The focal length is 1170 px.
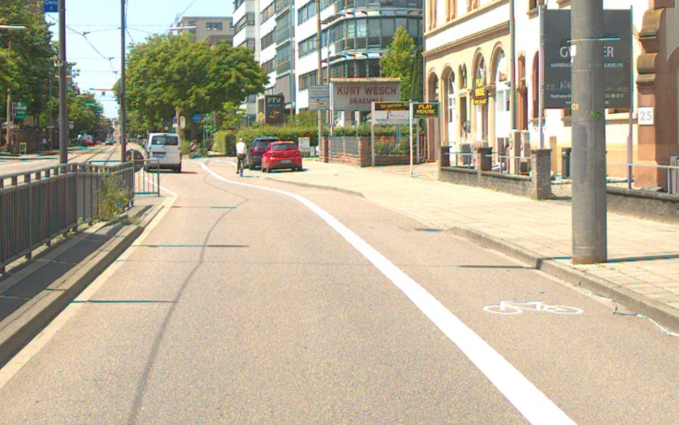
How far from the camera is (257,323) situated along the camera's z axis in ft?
31.7

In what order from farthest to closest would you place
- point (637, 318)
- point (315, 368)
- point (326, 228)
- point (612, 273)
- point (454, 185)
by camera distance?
point (454, 185) > point (326, 228) > point (612, 273) > point (637, 318) > point (315, 368)

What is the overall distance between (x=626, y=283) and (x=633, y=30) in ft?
56.3

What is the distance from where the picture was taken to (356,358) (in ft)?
26.9

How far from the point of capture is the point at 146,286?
11.9 metres

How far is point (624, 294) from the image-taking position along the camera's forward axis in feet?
37.4

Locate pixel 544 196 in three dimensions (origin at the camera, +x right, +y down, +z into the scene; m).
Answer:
(4.55, -0.34, 26.32)

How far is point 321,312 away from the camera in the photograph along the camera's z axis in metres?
10.4

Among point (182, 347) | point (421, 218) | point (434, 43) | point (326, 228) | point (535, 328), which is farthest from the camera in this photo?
point (434, 43)

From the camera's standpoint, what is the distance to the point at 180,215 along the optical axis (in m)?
22.9

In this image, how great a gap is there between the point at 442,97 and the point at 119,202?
30647mm

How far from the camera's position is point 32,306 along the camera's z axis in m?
9.64

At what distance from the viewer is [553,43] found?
2743 cm

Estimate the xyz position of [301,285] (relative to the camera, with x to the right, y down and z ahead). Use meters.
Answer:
(-0.40, 0.72, 12.24)

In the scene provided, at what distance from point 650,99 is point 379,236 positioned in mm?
11075

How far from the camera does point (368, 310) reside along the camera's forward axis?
34.6 feet

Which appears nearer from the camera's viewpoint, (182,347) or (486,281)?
(182,347)

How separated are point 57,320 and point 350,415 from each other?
12.7 ft

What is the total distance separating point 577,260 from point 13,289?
6663mm

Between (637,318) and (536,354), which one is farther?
(637,318)

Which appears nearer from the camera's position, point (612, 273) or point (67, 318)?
point (67, 318)

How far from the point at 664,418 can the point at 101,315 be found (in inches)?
198

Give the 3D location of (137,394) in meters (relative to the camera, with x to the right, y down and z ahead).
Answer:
(-1.21, 1.04, 7.01)
